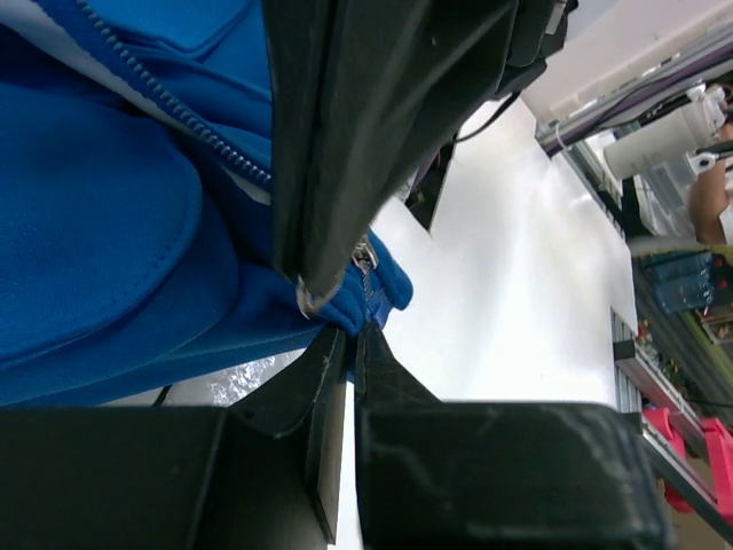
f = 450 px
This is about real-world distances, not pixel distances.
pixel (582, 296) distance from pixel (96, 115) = 619 mm
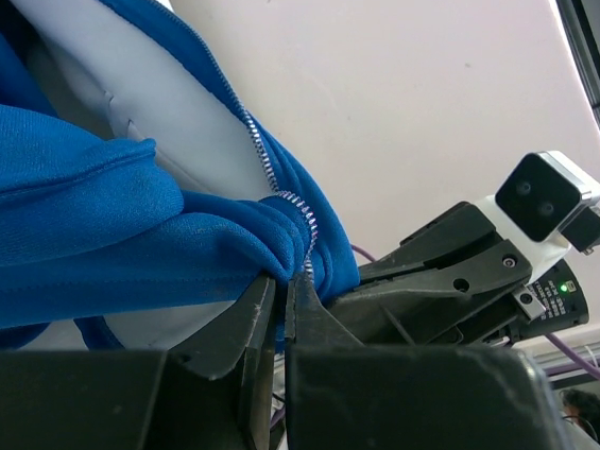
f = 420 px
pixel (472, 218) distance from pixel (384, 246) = 549 mm
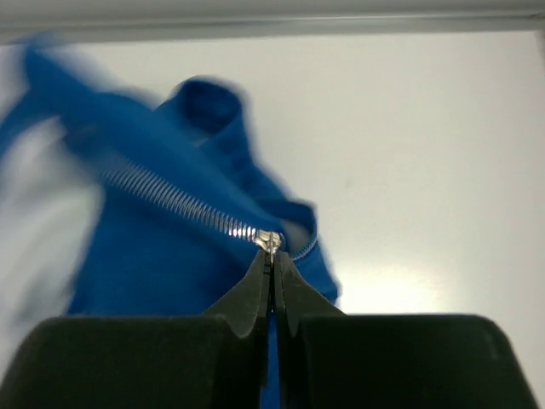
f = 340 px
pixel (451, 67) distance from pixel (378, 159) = 173 mm
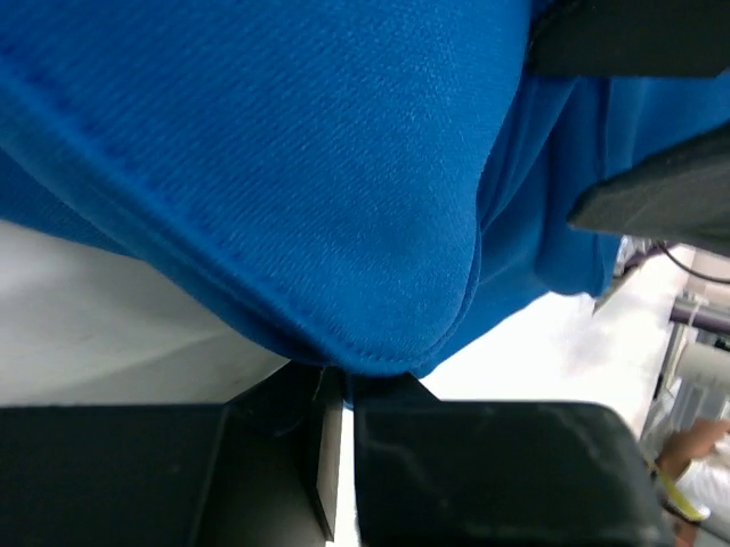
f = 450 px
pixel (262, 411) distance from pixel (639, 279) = 476 mm
